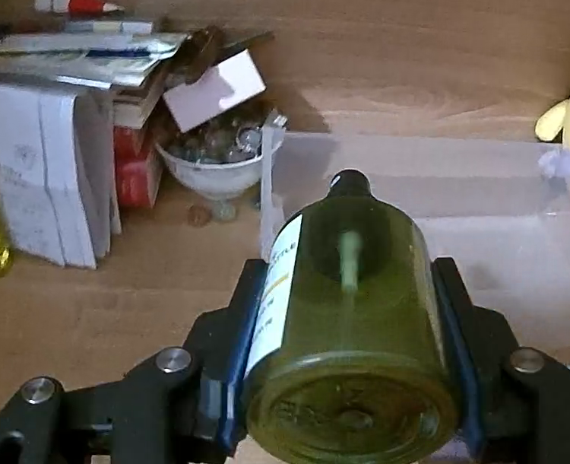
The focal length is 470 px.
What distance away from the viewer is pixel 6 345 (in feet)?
0.862

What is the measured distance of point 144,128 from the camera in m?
0.334

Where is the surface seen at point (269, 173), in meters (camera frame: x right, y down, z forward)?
(-0.010, -0.036, 0.287)

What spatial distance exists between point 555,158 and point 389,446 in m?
0.353

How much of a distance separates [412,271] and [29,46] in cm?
30.4

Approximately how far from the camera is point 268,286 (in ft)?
0.328

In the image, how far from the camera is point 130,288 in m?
0.312

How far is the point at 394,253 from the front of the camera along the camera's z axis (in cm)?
10.2

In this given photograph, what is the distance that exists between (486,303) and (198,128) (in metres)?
0.245

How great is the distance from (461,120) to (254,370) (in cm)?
43.1

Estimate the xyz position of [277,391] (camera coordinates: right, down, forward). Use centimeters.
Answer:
(-0.2, 2.7, 7.6)

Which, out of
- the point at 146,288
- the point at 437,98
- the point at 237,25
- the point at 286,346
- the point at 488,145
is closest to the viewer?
the point at 286,346

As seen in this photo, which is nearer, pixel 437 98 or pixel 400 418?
pixel 400 418

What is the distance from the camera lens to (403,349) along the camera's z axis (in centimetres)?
7.8

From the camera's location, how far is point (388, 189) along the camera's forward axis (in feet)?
1.195

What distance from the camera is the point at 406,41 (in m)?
0.388

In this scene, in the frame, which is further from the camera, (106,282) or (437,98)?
(437,98)

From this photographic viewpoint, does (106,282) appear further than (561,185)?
No

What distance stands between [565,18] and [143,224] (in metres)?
0.444

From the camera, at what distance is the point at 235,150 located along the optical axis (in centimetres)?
34.1

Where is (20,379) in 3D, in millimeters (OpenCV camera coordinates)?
(-165, 96, 247)

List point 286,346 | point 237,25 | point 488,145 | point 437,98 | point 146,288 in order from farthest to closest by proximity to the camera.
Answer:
point 437,98, point 237,25, point 488,145, point 146,288, point 286,346

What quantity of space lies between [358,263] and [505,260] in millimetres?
296
